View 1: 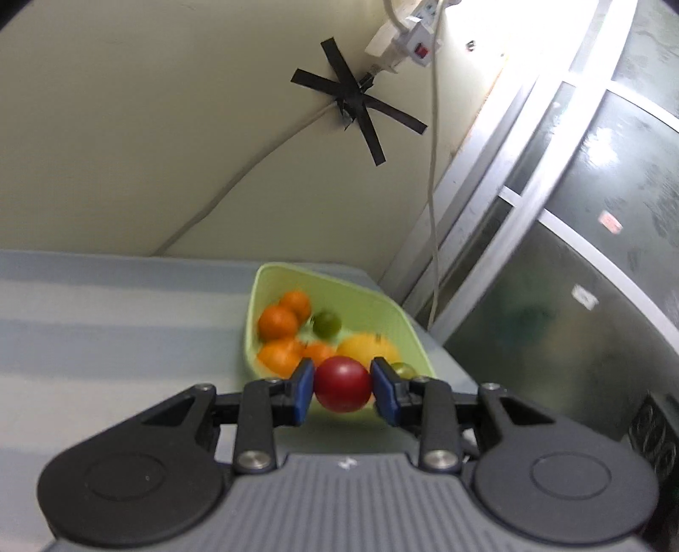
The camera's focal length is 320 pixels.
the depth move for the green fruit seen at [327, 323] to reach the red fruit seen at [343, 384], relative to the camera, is closer
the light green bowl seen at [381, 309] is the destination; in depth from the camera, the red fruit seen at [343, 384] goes farther
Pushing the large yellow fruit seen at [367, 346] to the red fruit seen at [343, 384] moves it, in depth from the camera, closer
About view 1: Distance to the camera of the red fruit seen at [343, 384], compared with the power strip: closer.
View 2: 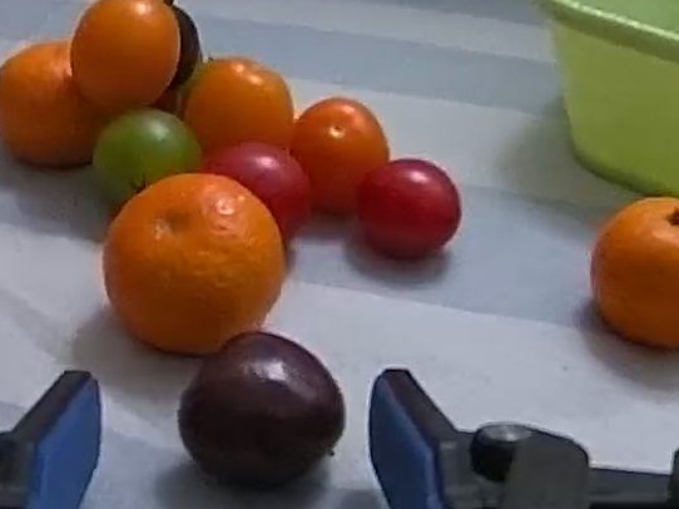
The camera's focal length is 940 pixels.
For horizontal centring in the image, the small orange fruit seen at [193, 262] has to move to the right.
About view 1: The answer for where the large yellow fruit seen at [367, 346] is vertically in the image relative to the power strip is down.
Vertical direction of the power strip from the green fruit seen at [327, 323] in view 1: up
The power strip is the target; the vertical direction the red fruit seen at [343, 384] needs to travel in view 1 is up.
